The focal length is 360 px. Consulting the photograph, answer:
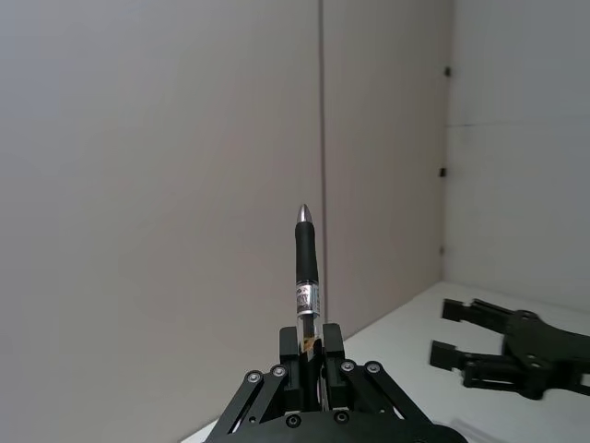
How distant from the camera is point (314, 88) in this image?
1.577ft

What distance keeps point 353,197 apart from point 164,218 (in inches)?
12.17

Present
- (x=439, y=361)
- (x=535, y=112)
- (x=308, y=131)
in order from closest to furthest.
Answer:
1. (x=439, y=361)
2. (x=308, y=131)
3. (x=535, y=112)

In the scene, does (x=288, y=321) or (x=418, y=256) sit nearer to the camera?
(x=288, y=321)

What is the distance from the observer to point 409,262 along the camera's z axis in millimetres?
730

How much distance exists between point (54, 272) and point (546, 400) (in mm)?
576

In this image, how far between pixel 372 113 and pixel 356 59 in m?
0.088

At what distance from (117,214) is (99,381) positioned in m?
0.156

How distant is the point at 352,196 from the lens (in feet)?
1.874

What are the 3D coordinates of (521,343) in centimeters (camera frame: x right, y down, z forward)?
(17.1, 9.7, 27.3)

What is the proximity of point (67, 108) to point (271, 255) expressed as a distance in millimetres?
271

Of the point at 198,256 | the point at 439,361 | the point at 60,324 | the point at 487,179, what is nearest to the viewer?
the point at 439,361

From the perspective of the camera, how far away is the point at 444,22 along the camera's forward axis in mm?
692

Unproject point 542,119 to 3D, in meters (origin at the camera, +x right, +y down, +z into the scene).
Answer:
(0.432, -0.169, 0.631)

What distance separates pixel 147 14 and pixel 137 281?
24.5 centimetres

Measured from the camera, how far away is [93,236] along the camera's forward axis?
0.315 metres

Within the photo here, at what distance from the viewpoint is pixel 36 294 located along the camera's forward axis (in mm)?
290

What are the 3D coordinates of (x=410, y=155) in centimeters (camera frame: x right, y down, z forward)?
(21.2, -11.2, 67.4)

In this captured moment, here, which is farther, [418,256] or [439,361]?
[418,256]

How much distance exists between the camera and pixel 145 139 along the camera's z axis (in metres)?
0.335

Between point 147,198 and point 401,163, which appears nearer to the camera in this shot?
point 147,198

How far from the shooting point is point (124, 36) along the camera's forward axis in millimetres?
311

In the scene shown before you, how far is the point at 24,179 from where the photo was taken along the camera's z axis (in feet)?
0.901
